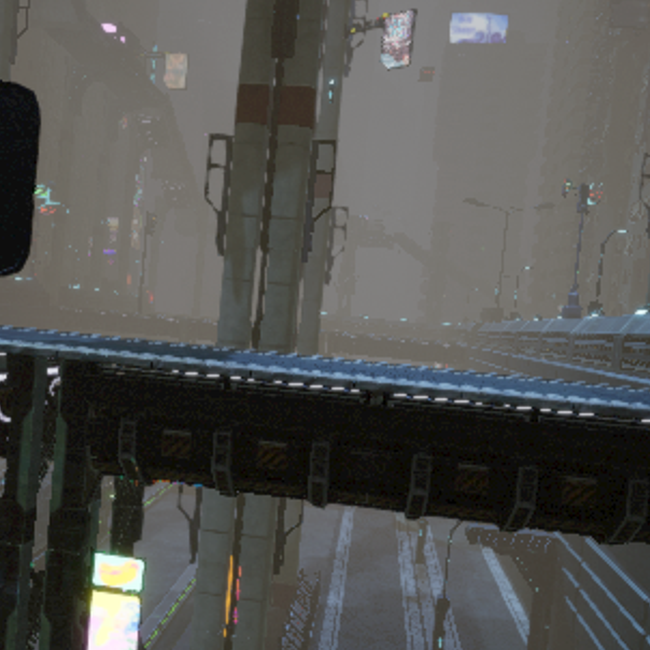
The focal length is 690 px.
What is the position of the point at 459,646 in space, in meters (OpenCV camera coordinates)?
(5.43, 13.34, 28.46)

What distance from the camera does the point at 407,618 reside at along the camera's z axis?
30658mm

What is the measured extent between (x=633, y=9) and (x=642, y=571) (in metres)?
52.8

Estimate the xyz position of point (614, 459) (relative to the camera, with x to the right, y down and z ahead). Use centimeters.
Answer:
(360, 172, 889)

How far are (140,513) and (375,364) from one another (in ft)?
17.0

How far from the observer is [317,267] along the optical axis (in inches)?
1179

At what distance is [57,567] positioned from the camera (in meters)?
9.88

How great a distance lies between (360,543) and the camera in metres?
40.7

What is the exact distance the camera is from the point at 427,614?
31330 mm

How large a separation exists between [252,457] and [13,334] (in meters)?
4.82

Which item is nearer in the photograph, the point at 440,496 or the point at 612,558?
the point at 440,496

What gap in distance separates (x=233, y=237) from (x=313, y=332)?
11172 millimetres

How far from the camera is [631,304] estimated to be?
213 feet

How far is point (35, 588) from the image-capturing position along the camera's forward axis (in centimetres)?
1115

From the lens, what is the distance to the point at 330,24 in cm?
2999

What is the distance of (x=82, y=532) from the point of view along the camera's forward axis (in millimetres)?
9895

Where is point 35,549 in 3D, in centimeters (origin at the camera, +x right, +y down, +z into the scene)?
(-1215, 941, 2767)

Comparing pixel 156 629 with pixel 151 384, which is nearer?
pixel 151 384

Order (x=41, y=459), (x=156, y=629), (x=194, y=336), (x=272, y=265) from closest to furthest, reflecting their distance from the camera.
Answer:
(x=41, y=459) < (x=272, y=265) < (x=156, y=629) < (x=194, y=336)

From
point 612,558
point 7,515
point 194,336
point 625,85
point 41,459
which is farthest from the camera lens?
point 625,85

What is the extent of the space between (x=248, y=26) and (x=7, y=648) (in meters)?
16.4

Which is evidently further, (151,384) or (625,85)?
(625,85)

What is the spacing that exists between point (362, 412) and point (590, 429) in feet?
9.26
